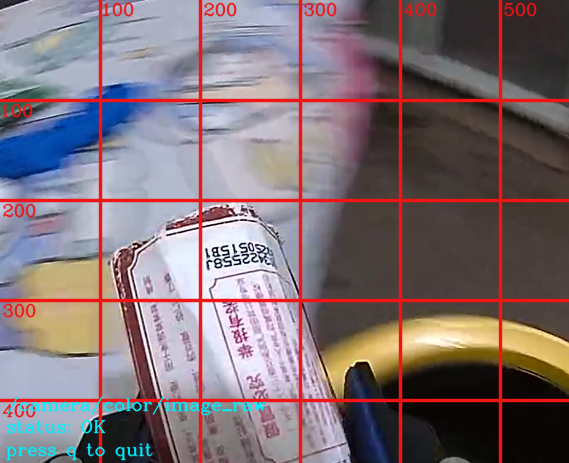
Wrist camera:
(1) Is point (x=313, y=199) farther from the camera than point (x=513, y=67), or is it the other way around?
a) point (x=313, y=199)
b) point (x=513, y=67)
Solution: b
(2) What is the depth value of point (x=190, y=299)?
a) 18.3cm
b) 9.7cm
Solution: b
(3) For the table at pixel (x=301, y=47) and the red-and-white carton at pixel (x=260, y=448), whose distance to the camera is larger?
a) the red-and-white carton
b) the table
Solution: b
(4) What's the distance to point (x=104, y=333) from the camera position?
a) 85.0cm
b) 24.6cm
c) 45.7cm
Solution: b
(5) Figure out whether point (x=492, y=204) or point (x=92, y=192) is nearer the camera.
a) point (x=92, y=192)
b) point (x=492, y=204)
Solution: a
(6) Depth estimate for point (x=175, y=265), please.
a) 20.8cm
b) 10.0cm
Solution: b
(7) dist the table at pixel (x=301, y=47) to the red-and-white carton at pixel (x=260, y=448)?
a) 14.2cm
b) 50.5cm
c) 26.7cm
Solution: b
